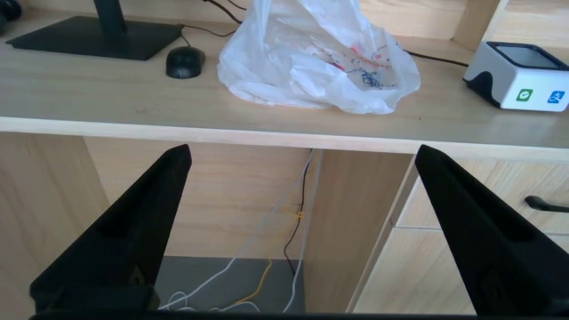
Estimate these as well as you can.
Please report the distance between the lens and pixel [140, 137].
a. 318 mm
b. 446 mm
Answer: a.
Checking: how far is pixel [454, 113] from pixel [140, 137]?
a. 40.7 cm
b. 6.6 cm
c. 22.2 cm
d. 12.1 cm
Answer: a.
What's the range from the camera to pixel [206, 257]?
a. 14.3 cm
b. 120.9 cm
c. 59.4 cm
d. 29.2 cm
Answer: b.
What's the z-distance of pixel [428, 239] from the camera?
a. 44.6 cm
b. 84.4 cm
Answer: a.
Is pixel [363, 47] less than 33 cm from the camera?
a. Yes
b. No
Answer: b.
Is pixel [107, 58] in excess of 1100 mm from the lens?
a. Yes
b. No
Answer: b.
